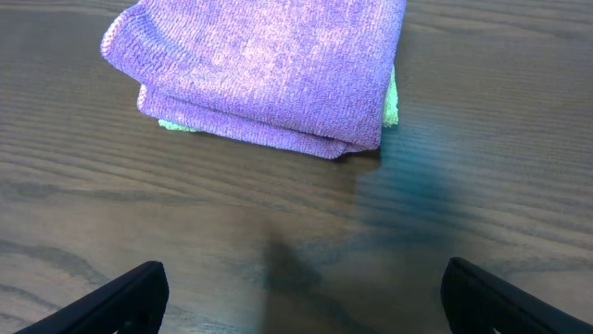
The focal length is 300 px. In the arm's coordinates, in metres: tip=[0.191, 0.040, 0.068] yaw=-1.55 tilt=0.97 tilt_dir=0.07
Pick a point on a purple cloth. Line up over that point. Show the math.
Purple cloth: at (262, 72)
Spot straight below the gripper: (306, 301)
Offset right in the picture: about -0.019 m
Offset up in the picture: about 0.101 m
Picture right, in the arm's axes = (cos(yaw), sin(yaw)) = (cos(-1.55), sin(-1.55)) = (0.021, -1.000)
Picture up, in the arm's axes = (-sin(yaw), cos(yaw)) = (1.000, 0.021)
Move = offset right * picture right + offset up * picture up = -0.019 * (0.021, -1.000) + 0.101 * (1.000, 0.021) = (0.101, 0.021) m
Goal = tip + move = (0.191, 0.040) + (0.101, 0.021) = (0.292, 0.061) m
Length of the move = sqrt(0.101^2 + 0.021^2) = 0.103 m
Lined up before moving (within 0.02 m)? 0.103 >= 0.02, so no
